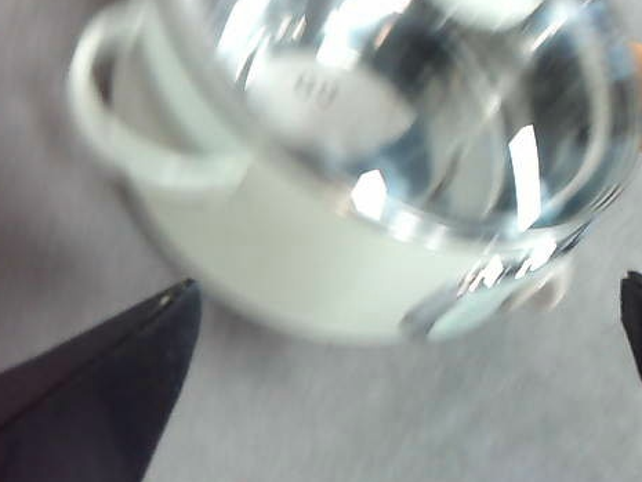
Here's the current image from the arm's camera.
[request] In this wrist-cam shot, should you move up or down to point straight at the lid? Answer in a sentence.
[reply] Head up to aim at the lid.
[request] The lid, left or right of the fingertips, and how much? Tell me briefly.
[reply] Something like 1.3cm to the left.
